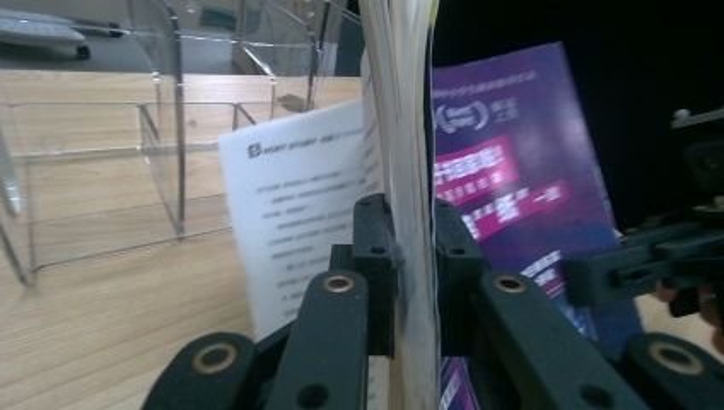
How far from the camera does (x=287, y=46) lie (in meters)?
0.246

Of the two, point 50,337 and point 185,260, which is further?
point 185,260

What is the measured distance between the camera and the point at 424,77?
0.082 meters

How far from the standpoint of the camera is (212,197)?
0.295 metres

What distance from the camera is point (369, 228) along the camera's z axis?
0.089 meters

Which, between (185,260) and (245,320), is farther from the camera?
(185,260)

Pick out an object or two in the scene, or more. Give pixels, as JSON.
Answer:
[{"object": "white printed sheet", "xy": [299, 212]}]

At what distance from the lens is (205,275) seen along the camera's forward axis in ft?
0.776

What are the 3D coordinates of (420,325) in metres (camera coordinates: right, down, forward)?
(0.013, 0.026, 0.080)

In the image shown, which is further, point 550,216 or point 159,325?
point 159,325

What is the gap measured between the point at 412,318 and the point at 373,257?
0.017 m

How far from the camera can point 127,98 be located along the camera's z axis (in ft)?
1.211

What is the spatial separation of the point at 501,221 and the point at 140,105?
0.356m

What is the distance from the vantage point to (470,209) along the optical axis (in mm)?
168

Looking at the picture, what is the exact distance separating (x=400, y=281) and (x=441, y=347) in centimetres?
1.6

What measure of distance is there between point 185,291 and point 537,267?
0.648 ft

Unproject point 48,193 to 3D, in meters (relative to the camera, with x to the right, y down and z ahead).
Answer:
(-0.215, -0.007, 0.252)

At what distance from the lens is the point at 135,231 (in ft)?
0.813
